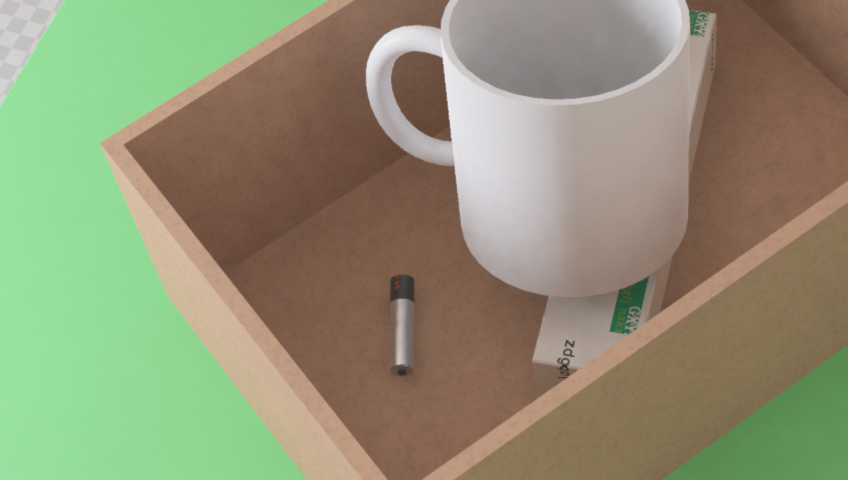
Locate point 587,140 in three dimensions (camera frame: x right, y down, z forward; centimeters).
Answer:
(5.9, -3.6, 69.8)

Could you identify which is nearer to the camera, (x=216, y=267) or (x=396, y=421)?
(x=216, y=267)

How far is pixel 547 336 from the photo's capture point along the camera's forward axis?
772 millimetres

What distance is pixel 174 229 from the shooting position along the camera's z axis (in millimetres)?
723

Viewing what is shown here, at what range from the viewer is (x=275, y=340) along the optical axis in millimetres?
693

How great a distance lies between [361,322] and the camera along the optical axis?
82.9 centimetres

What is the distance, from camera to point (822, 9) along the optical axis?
83.6 centimetres

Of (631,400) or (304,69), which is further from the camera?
(304,69)

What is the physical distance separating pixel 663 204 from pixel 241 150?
176mm

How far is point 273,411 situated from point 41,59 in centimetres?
25.8

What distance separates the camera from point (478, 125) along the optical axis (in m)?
0.712

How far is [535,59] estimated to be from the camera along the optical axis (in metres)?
0.784

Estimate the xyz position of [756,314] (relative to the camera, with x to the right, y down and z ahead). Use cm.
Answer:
(12.3, 2.8, 71.8)

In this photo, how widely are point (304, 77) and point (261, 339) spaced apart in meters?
0.138

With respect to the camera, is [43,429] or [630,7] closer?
[630,7]

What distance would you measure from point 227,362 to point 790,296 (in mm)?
232

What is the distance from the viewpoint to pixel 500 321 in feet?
2.695

